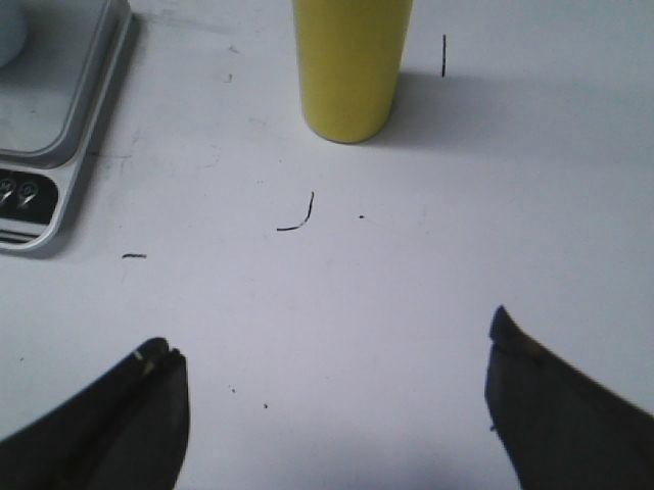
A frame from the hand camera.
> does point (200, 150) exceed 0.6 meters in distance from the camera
no
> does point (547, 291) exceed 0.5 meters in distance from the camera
no
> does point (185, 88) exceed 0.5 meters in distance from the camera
no
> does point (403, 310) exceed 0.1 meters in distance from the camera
yes
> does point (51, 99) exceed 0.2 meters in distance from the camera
yes
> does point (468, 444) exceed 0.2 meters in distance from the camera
yes
